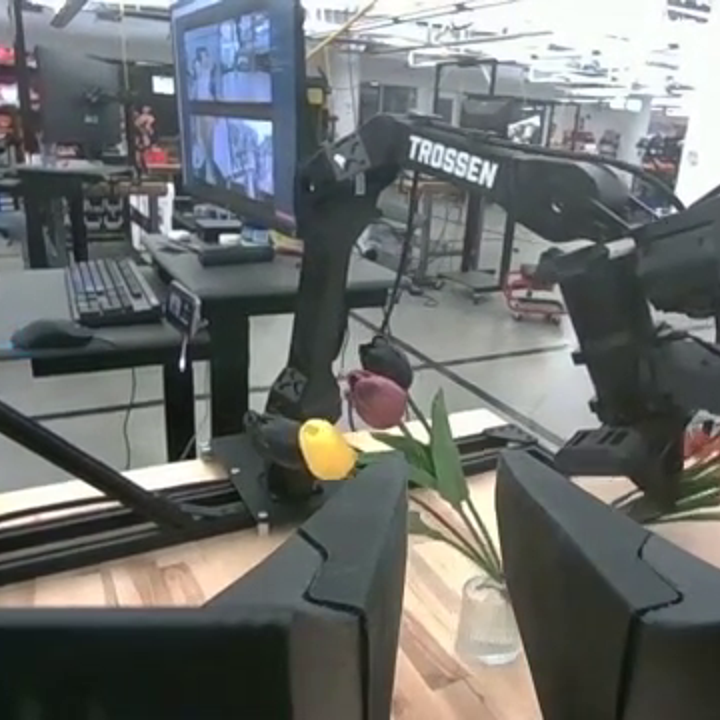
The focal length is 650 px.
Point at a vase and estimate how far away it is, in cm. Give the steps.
Location: (489, 643)
Endpoints: (489, 579), (489, 665)
Span in pixels = 665 - 579 = 86 px
Real span: about 7.8 cm
Depth = focal length * real span / span in pixels = 650 * 7.8 / 86 = 59.0 cm
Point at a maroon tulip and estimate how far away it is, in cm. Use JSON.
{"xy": [377, 397], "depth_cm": 54.7}
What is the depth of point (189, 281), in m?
1.218
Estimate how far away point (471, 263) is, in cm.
529.5
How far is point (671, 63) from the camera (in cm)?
454.6
